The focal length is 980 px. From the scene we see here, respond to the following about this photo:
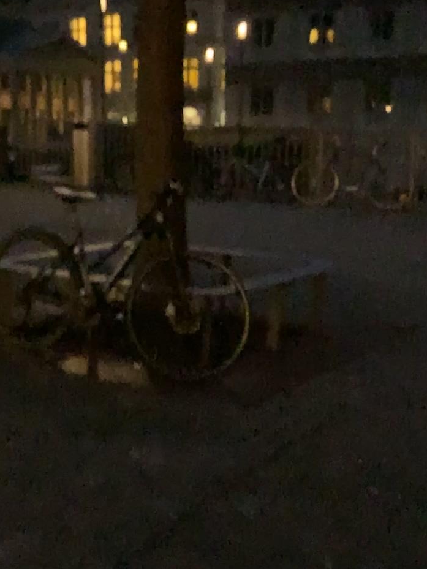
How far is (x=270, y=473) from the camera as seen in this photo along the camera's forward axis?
3802mm

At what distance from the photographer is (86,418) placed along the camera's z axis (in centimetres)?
434

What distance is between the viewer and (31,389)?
4707 mm

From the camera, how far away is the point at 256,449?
4060 millimetres

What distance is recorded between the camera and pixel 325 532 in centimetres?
325

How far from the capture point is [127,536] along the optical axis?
312 centimetres
